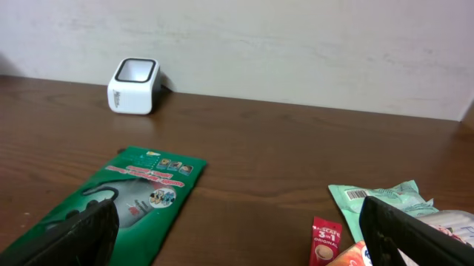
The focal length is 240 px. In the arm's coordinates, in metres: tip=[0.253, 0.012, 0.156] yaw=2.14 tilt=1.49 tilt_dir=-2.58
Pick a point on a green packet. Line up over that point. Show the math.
Green packet: pixel (147, 178)
Where the gripper would land: below the picture
Gap right in the picture ≈ -0.111 m
Gap up in the picture ≈ 0.184 m
Picture right, in the arm's axes = (cos(yaw), sin(yaw)) = (cos(2.14), sin(2.14)) = (-0.539, 0.842)
Picture up, in the arm's axes = (-sin(yaw), cos(yaw)) = (-0.842, -0.539)
Move = gap right × picture right + gap up × picture up = -0.111 × (-0.539, 0.842) + 0.184 × (-0.842, -0.539) = (-0.095, -0.193) m
New position = tip + move = (0.253, 0.012) + (-0.095, -0.193) = (0.158, -0.181) m
Distance to move = √((-0.095)² + (-0.193)²) = 0.215 m
Lined up before moving (within 0.02 m)? 0.215 ≥ 0.02, so no
